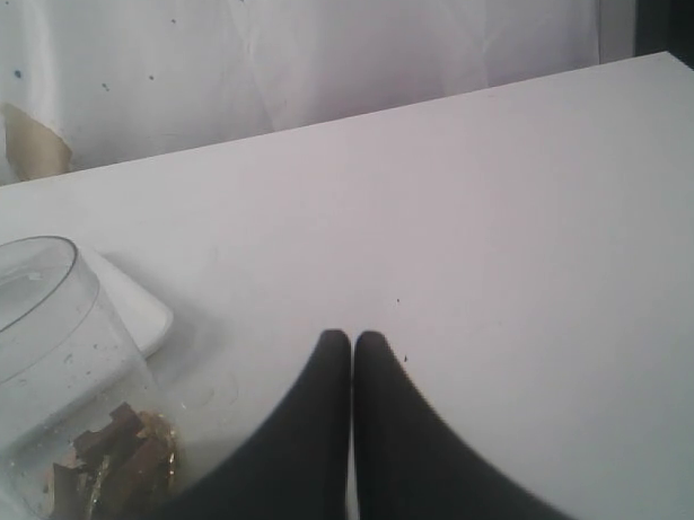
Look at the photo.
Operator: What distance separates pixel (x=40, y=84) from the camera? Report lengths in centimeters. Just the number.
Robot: 89.3
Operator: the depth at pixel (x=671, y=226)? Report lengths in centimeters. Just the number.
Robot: 43.4
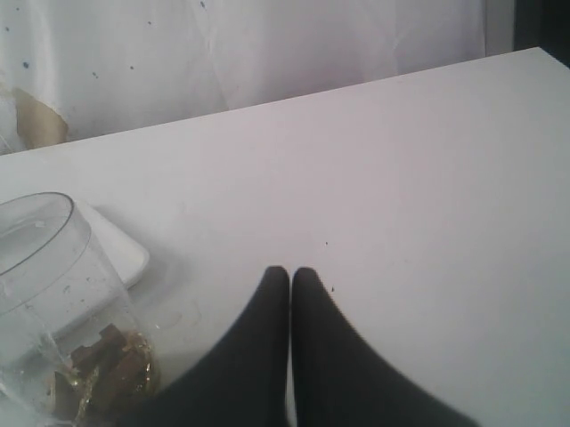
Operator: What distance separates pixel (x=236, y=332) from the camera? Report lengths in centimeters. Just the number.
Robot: 8.3
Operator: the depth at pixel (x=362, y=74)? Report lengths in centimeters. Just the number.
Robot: 83.0
